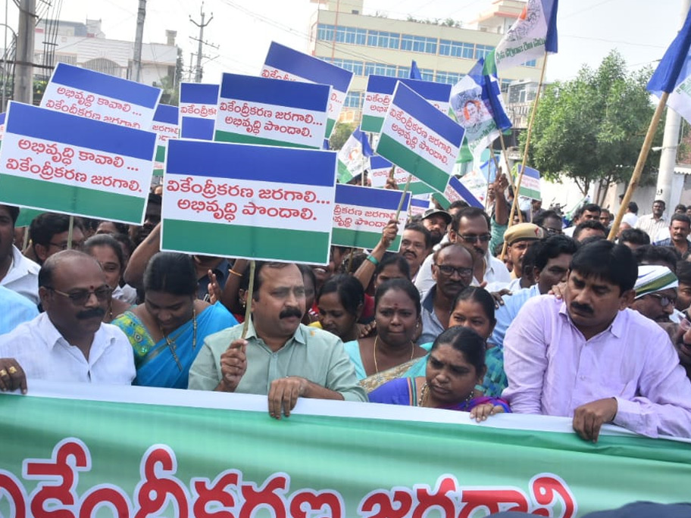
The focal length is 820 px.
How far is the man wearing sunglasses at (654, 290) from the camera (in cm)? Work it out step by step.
Endpoints: (655, 264), (655, 322)
True span ~ 29.7 cm
Apparent span = 322 - 264 = 58 px
Distance from the camera = focal length * true span / apparent span = 820 * 29.7 / 58 = 419.9 cm
